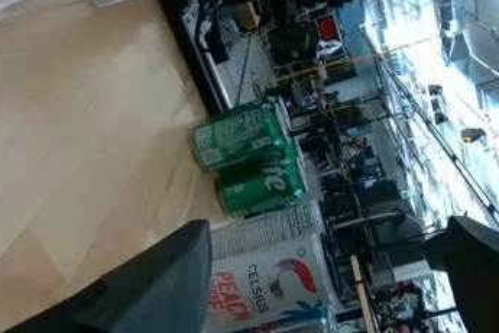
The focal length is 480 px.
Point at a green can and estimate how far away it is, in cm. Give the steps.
Pixel: (262, 186)
Opposite edges: (223, 201), (302, 169)
Apparent span = sqrt((302 - 223)^2 + (201 - 169)^2) = 85 px
Real span: about 12.1 cm
Distance = focal length * real span / apparent span = 480 * 12.1 / 85 = 68.3 cm
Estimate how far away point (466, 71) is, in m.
4.905
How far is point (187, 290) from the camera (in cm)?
8.6
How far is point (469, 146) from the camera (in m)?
4.979
